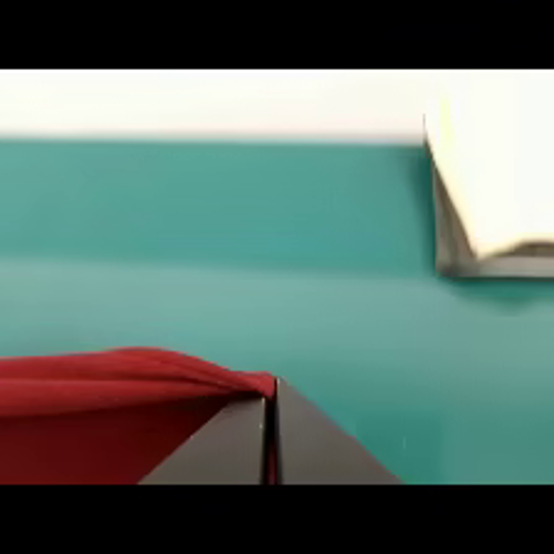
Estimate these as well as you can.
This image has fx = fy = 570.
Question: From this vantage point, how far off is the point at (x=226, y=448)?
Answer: It's 0.117 metres away.

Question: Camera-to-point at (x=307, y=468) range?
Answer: I'd estimate 0.112 metres.

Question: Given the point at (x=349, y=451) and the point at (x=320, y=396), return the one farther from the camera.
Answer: That would be the point at (x=320, y=396).

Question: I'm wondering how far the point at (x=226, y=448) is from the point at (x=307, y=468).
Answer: Looks like 0.017 metres.

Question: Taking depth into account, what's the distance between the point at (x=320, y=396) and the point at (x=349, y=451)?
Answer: It's about 0.211 metres.

